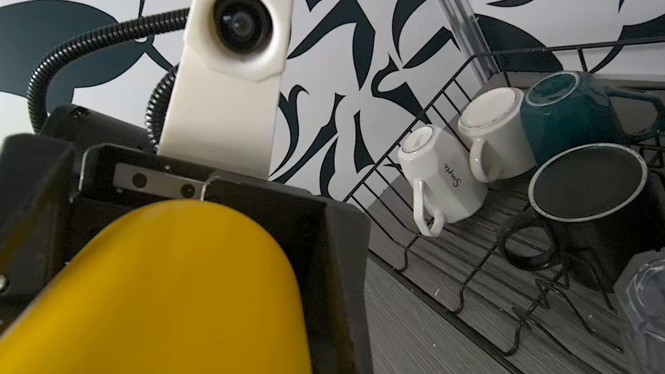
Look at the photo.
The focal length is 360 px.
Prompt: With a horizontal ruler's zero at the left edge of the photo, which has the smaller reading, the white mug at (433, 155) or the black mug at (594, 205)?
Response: the white mug

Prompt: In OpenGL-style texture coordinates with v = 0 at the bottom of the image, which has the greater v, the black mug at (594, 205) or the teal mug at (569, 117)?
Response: the teal mug

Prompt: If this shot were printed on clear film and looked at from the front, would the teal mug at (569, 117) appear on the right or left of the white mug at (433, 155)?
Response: right

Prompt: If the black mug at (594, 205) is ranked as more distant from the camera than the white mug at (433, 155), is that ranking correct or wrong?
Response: wrong

